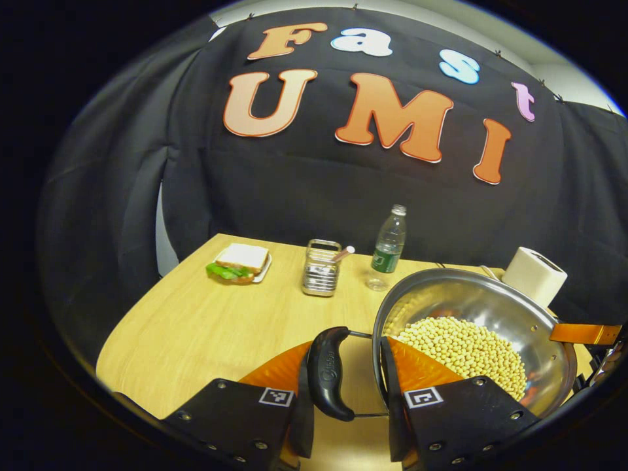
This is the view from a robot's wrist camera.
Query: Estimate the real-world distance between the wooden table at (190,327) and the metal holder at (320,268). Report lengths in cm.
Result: Approximately 30 centimeters.
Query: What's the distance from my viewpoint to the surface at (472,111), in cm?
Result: 45 centimeters.
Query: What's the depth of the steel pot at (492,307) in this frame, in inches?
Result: Somewhere near 8 inches.
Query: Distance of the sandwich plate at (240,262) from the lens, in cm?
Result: It's 44 centimeters away.
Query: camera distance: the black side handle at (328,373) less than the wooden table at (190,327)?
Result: yes
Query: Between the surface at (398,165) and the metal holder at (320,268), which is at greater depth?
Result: It would be the surface at (398,165).
